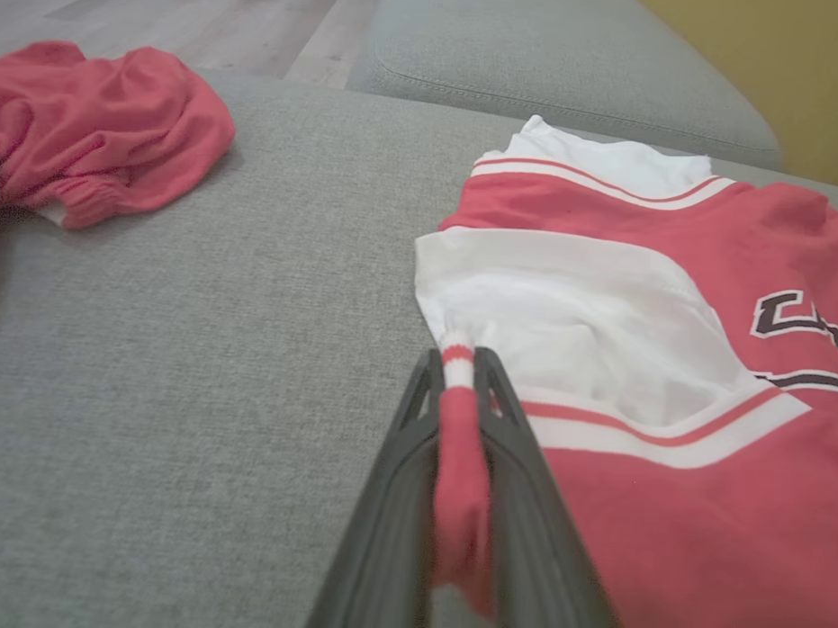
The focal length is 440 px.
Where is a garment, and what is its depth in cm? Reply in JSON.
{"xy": [767, 361], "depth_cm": 18.0}
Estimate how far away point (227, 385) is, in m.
0.14
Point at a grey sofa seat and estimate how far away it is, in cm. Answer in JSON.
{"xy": [515, 49], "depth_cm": 50.8}
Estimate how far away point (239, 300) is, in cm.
16.5
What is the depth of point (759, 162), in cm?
54.0
